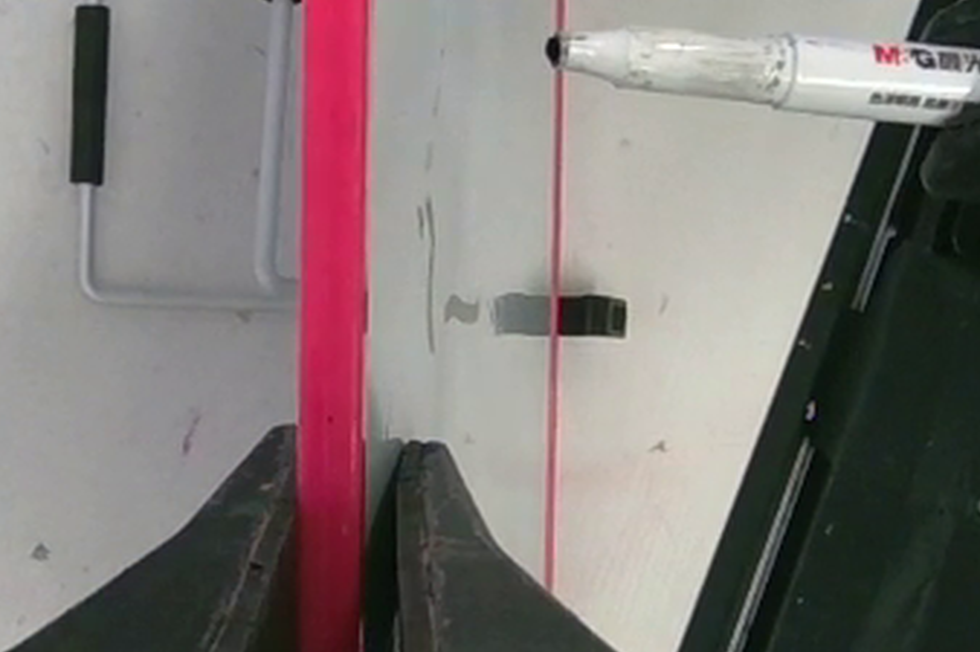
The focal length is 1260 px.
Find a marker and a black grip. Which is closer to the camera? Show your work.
Marker: at (906, 85), depth ≈ 15.6 cm
Black grip: at (85, 13), depth ≈ 37.2 cm
Comparison: 15.6 < 37.2
Answer: marker
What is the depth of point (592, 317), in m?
0.416
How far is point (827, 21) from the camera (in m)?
0.465
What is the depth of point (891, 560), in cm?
48.0
